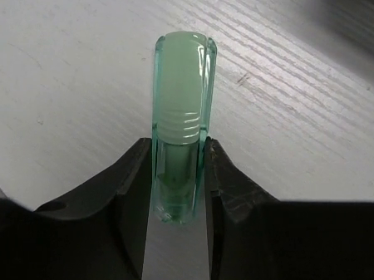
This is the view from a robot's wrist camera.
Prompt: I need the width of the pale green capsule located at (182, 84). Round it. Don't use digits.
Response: one inch

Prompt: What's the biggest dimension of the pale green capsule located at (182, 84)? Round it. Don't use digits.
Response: three inches

